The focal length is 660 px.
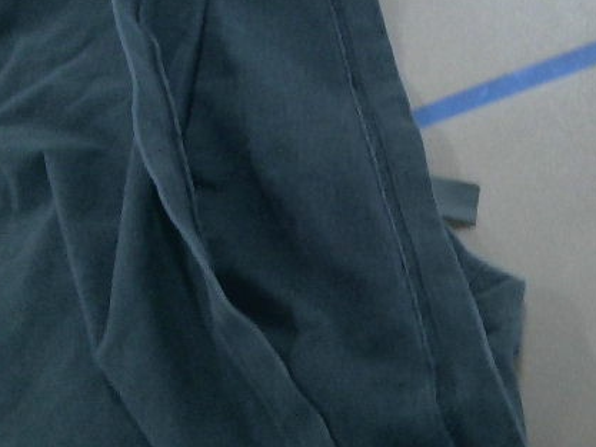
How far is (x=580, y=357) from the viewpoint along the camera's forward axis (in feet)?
0.696

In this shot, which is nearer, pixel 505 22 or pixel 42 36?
pixel 505 22

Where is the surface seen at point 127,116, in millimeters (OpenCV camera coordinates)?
(-78, -49, 314)

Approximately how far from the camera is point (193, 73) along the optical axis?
1.005 feet

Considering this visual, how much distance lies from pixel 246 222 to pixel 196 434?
0.269ft

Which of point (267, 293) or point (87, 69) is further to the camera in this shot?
point (87, 69)

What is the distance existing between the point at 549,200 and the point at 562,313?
0.138ft

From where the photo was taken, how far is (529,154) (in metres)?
0.243

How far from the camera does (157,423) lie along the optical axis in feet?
0.825

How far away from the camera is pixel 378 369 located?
0.209 meters

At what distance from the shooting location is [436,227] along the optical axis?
0.746 feet

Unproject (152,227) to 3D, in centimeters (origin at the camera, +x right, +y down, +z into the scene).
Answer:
(-5.8, 0.2, 26.9)

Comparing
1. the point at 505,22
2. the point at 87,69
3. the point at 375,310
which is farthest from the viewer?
the point at 87,69

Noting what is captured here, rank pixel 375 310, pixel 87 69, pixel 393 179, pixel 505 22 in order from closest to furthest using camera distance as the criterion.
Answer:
pixel 375 310 < pixel 393 179 < pixel 505 22 < pixel 87 69

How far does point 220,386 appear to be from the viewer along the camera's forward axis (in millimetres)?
250

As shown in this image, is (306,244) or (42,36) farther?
(42,36)

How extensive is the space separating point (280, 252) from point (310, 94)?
2.63 inches

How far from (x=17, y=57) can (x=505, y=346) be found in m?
0.286

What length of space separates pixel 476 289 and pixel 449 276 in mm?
10

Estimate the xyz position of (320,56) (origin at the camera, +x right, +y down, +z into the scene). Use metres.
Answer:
(0.010, -0.070, 0.277)

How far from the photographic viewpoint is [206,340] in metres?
0.257

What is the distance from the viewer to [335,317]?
8.84 inches

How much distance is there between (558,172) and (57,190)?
0.214 meters
